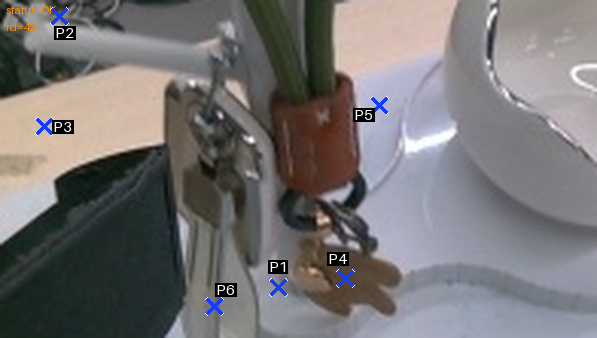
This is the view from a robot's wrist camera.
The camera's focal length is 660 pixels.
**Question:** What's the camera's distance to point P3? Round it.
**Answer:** 15 inches.

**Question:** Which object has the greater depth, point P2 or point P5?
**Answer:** Point P2.

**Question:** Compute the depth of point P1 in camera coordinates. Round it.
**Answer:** 11 inches.

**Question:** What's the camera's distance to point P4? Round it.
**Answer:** 9 inches.

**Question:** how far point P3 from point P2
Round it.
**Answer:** 42 inches.

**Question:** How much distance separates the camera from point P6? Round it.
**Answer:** 9 inches.

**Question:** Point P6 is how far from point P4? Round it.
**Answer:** 2 inches.

